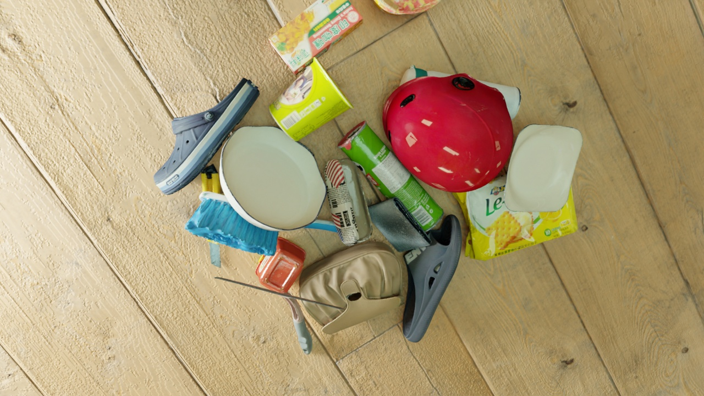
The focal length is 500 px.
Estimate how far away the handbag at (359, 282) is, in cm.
97.5
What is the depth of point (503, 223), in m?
0.977
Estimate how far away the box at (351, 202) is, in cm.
93.7
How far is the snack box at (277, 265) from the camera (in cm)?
95.5
